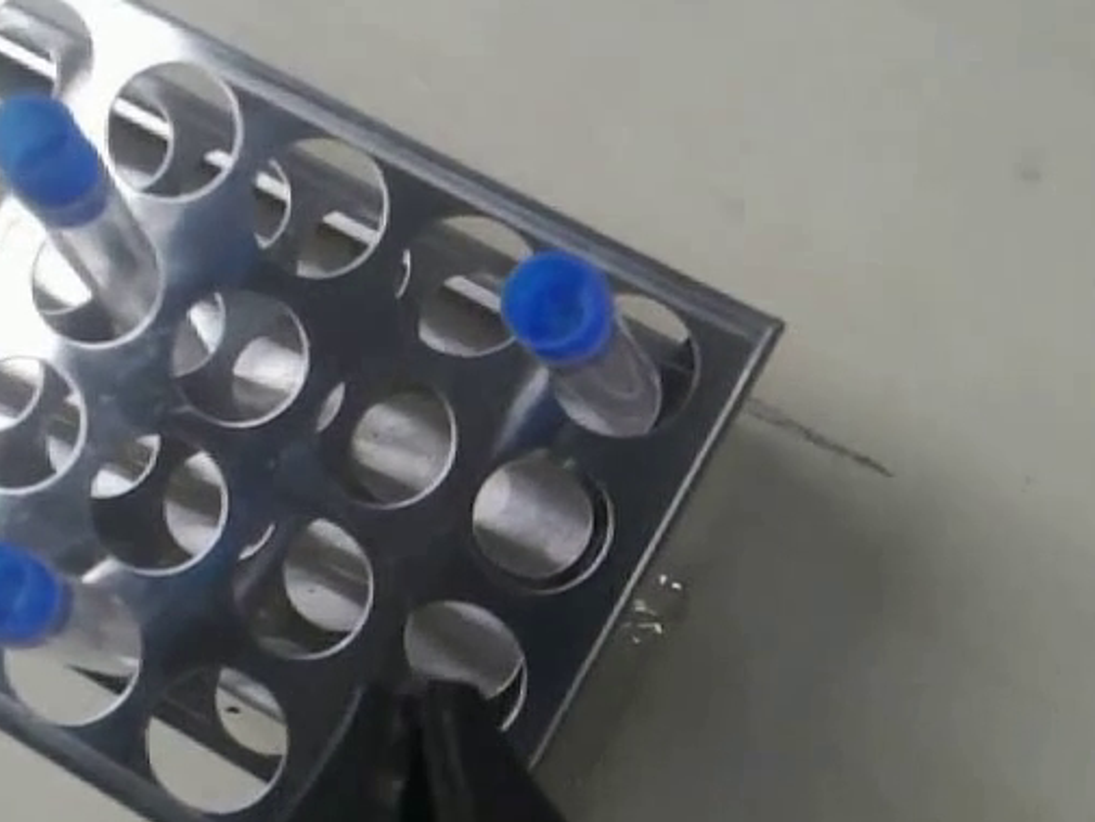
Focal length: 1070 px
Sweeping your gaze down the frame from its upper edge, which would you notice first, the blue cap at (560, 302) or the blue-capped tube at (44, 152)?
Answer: the blue-capped tube
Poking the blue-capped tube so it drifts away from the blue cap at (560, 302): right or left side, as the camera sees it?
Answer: right
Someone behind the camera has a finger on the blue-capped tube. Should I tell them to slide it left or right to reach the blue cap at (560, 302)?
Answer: right
